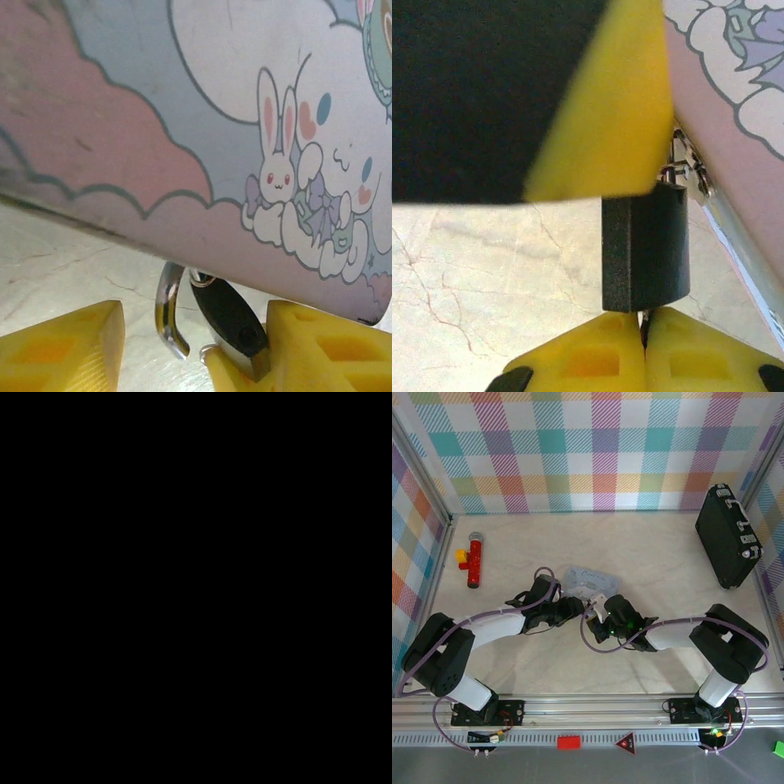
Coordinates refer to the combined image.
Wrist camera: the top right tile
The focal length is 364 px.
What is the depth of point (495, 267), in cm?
15.0
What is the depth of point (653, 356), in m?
0.067
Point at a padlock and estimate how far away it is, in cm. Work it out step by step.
Position in the image: (645, 249)
Opposite edges: (643, 196), (646, 309)
Size in the image = √((646 - 643)² + (309 - 196)²) = 113 px
True size ≈ 2.4 cm
Depth = focal length · true size / size in the image = 364 · 2.4 / 113 = 7.7 cm
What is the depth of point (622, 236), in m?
0.072
